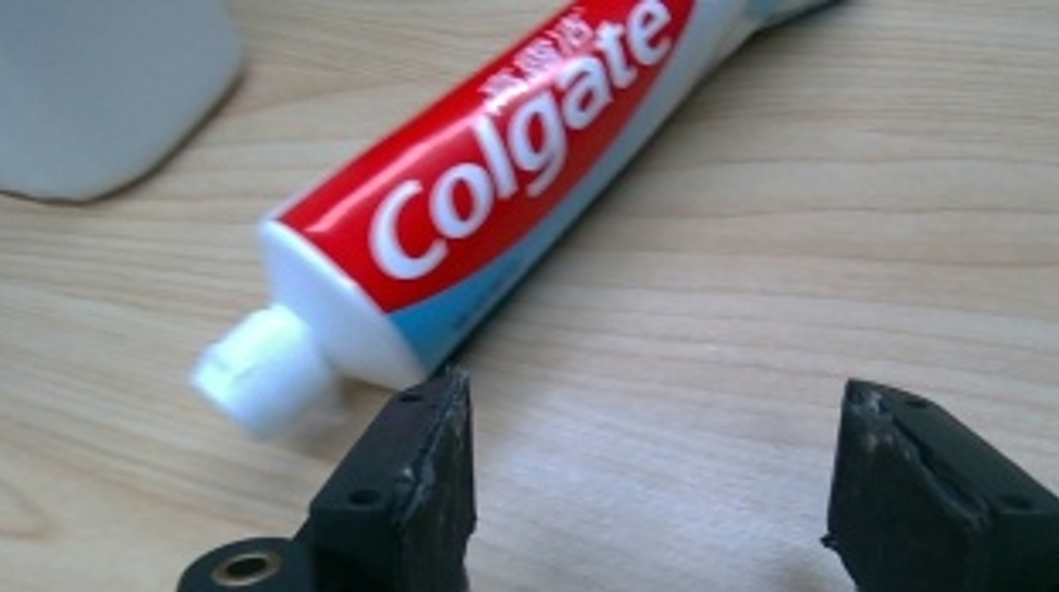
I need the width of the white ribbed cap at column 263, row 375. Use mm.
My estimate is 17 mm.
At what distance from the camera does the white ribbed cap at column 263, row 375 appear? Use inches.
Maybe 4.6 in.
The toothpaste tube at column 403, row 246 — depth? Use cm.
I'd say 11.5 cm.
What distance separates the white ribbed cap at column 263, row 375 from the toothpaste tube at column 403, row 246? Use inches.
I'd say 1.2 in.
